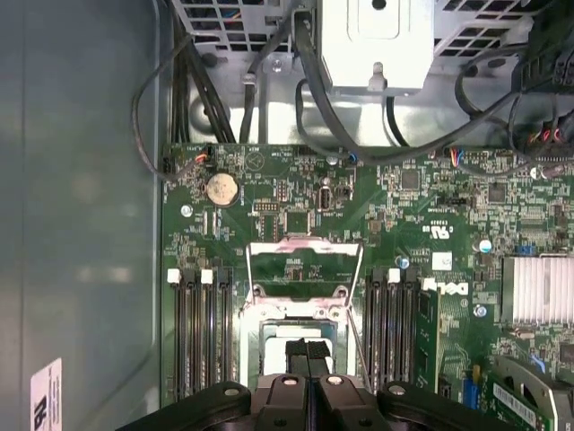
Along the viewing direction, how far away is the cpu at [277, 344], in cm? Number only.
22.8
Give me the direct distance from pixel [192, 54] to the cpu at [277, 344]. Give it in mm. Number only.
198
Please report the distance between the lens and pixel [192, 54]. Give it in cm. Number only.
23.4
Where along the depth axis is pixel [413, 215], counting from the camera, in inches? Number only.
9.3
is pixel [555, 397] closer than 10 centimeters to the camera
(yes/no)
No.
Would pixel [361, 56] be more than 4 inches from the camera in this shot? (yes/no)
Yes.
